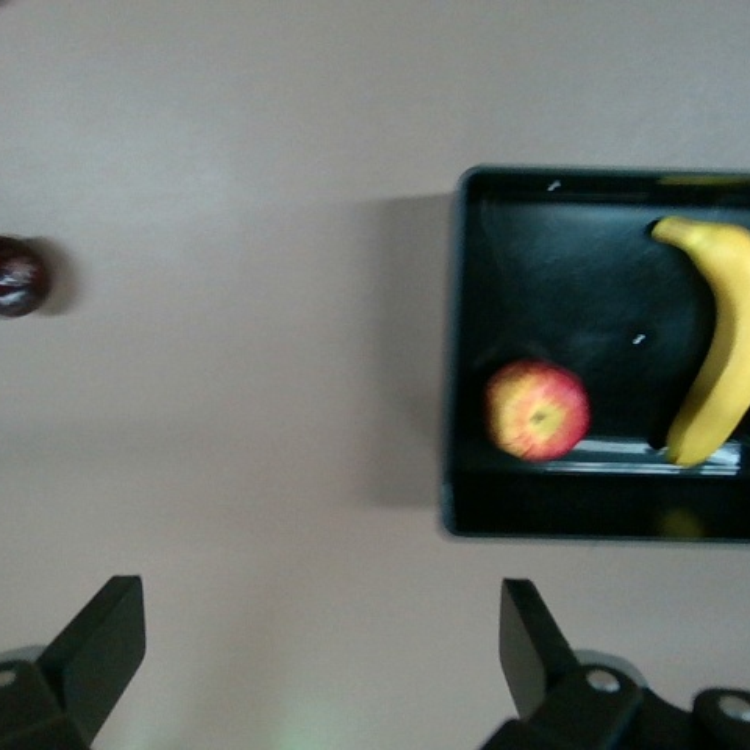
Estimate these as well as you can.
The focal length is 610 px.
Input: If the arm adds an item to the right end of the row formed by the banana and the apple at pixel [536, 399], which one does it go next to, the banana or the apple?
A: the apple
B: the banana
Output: B
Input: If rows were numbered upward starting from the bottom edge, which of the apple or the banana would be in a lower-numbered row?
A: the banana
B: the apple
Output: B
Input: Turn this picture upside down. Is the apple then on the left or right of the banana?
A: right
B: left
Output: A
